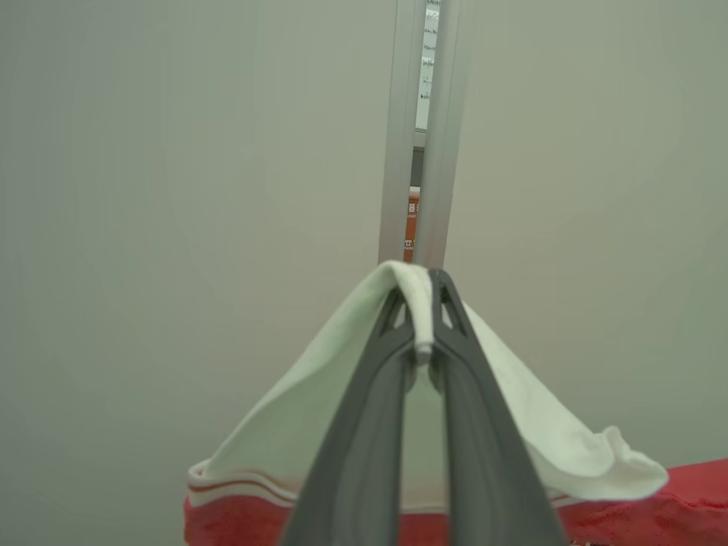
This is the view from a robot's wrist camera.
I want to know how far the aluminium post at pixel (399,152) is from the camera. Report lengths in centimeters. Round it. 39 cm
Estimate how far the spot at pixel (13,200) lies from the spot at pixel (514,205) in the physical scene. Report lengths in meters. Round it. 0.50 m
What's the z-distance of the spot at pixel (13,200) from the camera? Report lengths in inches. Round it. 14 in
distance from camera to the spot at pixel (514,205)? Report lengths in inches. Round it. 17 in
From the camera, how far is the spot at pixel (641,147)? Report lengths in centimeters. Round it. 43 cm
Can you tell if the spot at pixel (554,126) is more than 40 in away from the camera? no
